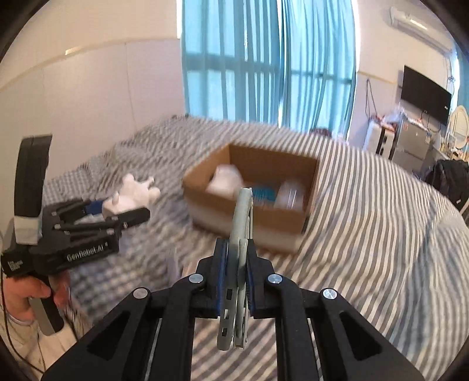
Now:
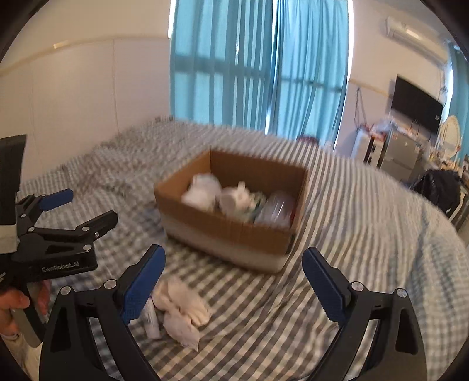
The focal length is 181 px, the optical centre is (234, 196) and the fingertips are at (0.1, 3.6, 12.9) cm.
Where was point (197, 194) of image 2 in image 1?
[220, 184]
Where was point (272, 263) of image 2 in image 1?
[289, 243]
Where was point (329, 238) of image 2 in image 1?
[341, 222]
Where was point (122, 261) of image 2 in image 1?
[151, 248]
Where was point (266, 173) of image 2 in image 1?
[281, 164]
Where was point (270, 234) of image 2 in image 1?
[287, 218]
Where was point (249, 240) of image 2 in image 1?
[269, 224]
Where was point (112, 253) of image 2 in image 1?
[141, 241]
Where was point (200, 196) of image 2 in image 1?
[223, 185]
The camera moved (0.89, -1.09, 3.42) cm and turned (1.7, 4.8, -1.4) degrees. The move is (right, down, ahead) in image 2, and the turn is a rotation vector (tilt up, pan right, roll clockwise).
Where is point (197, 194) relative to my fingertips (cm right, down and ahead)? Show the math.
Same point in image 1: (220, 184)
Lens distortion: small
With the camera's turn undone = (220, 184) rotated by (-1.7, -4.8, 1.4) degrees = (205, 189)
Disparity in x = 205 - 197 = 8 px, too small to triangulate
Depth ≈ 31.5 cm
Right of the camera = (x - centre x) · depth / focal length = (197 - 234) · 31.5 / 181 = -6.4 cm
Down from the camera = (y - centre y) · depth / focal length = (194 - 196) · 31.5 / 181 = -0.3 cm
From the fingertips = (right, down, depth) - fingertips = (-6.4, -0.3, 31.5) - (0.1, 3.6, 12.9) = (-6.5, -3.9, 18.6) cm
Between the fingers? no
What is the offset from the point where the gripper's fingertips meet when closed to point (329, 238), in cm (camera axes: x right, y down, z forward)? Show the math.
Same point in image 1: (341, 222)
Lens distortion: too large to triangulate
Depth ≈ 29.0 cm
Right of the camera ≈ 17.4 cm
Down from the camera ≈ 7.6 cm
From the fingertips = (right, down, depth) - fingertips = (17.4, 7.6, 29.0) - (0.1, 3.6, 12.9) = (17.3, 4.0, 16.1) cm
Between the fingers? no
